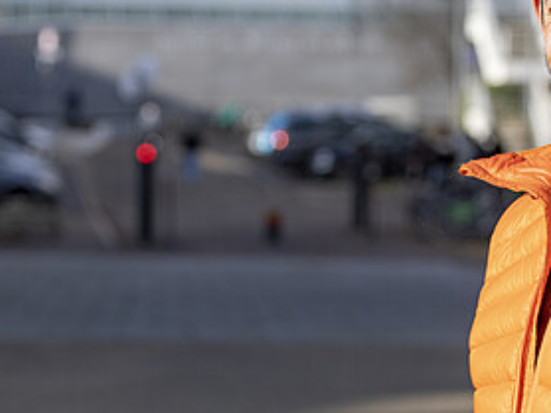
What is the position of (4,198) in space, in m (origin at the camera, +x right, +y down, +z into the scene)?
(-4.35, -0.13, 32.51)

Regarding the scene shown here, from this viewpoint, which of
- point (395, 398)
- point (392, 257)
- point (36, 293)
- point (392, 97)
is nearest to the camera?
point (395, 398)

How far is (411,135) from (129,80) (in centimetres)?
1240

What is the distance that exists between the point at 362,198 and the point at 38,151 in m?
20.1

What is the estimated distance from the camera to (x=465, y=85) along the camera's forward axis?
5668cm

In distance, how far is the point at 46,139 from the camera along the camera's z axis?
54.2 metres

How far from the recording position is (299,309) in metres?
19.5

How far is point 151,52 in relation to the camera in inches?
3154

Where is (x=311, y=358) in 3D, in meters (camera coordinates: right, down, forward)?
(0.28, 1.18, 15.56)

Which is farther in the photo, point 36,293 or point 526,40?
point 526,40

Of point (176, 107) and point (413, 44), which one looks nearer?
point (413, 44)

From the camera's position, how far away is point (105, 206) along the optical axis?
37.3 m

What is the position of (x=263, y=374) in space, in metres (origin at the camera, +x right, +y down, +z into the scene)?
(-0.09, 1.22, 14.51)

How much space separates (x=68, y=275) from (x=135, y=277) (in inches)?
31.1

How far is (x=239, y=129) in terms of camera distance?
68.1 meters

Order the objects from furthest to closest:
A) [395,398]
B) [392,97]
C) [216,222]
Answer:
[392,97], [216,222], [395,398]

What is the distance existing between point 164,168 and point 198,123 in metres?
23.5

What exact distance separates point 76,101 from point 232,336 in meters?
53.6

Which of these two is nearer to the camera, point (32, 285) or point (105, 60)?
point (32, 285)

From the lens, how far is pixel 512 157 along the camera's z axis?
3.09 metres

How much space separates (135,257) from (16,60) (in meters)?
54.8

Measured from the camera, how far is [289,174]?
47.6 meters

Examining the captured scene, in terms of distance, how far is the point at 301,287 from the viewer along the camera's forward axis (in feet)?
72.2
